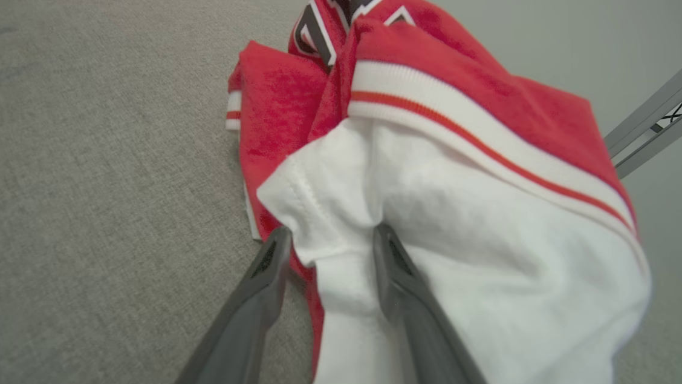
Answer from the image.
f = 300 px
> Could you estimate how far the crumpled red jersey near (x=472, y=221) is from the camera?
roughly 80 millimeters
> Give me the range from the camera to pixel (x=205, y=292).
roughly 111 millimeters
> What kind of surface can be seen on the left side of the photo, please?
A plain grey, fabric-like surface
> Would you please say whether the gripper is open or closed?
The gripper is partly open, with a gap between its fingers.
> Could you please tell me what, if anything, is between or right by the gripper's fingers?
White fabric with red parts
